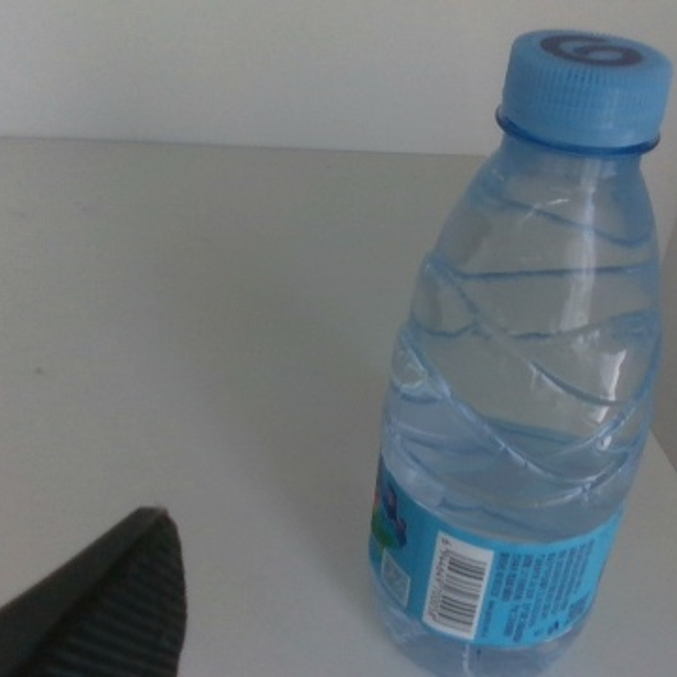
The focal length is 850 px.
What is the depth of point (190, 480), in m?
0.292
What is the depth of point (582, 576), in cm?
20.8
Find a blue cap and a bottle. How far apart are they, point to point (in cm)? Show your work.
Blue cap: at (589, 78), depth ~ 15.0 cm
Bottle: at (518, 414), depth ~ 18.0 cm
Difference in the image plane ~ 6.2 cm
Depth difference = 18.0 - 15.0 = 3.0 cm
Total distance = sqrt(difference in the image plane**2 + depth difference**2) = sqrt(6.2**2 + 3.0**2) = 6.9 cm
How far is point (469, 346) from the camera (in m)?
0.182
